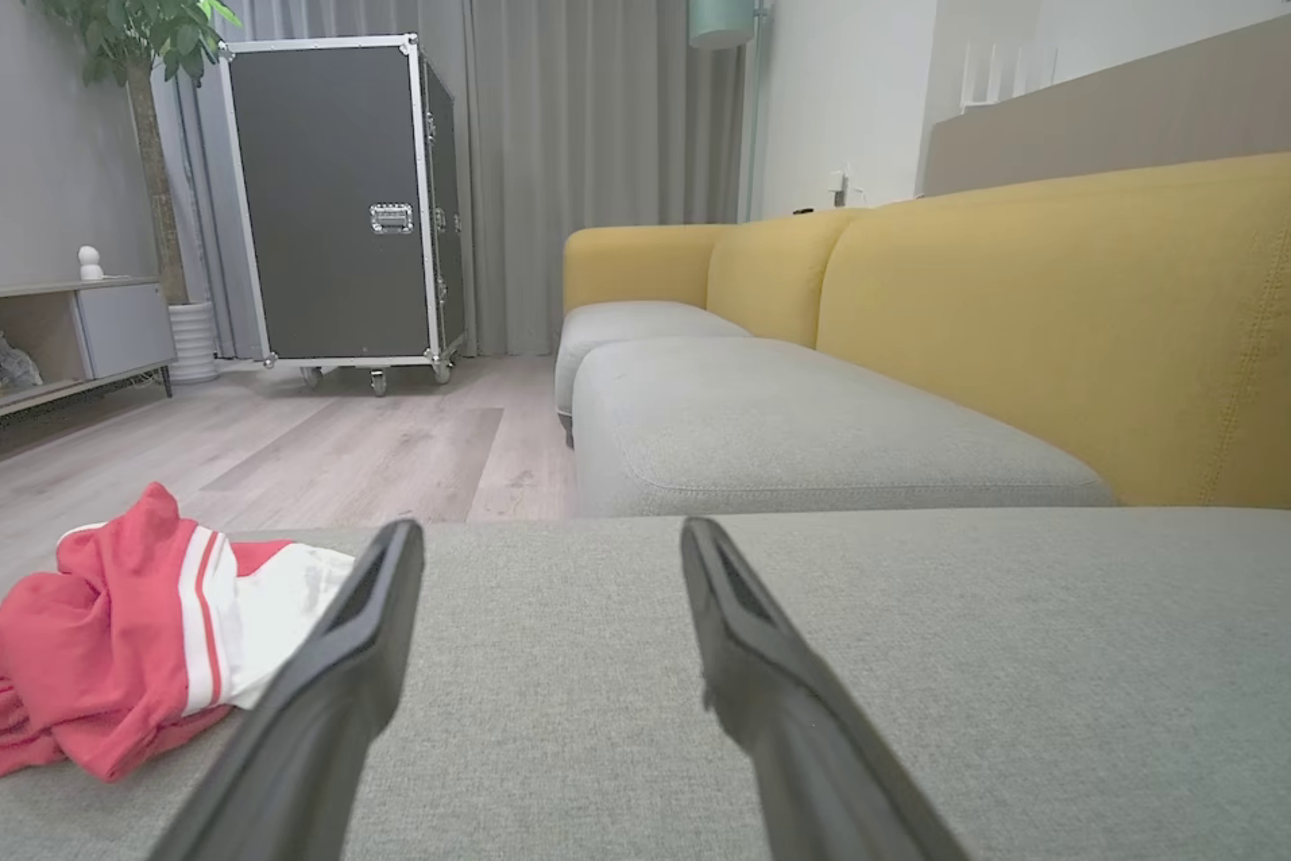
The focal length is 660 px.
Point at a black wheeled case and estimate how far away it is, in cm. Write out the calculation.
Location: (346, 200)
Edges: (333, 37), (357, 367)
Apparent size = √((357 − 333)² + (367 − 37)²) = 331 px
True size ≈ 116.9 cm
Depth = focal length × true size ÷ apparent size = 660 × 116.9 ÷ 331 = 233.1 cm
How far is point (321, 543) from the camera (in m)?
0.485
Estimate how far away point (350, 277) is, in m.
2.558
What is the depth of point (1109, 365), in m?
0.769
